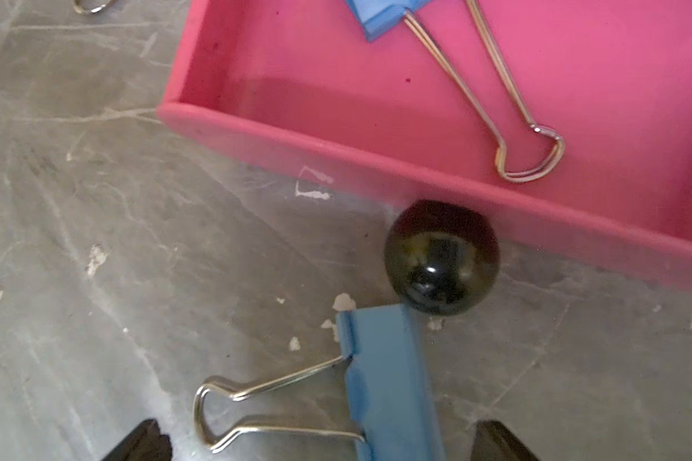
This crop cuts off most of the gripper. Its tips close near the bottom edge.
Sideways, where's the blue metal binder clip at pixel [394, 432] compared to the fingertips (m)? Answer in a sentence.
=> The lateral shift required before the jaws line up with the blue metal binder clip at pixel [394, 432] is 0.024 meters to the right.
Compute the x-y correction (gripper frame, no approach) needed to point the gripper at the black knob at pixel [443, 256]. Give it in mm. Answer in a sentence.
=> The gripper should go 33 millimeters to the right and 37 millimeters up.
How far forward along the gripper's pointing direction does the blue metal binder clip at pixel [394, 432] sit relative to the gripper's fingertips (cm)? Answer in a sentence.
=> Measured along the approach axis, the fingertips are short of the blue metal binder clip at pixel [394, 432] by 1.5 centimeters.
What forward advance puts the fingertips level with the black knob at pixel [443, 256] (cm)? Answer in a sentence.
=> For the fingertips to be even with the black knob at pixel [443, 256], the arm must advance 2.2 centimeters.
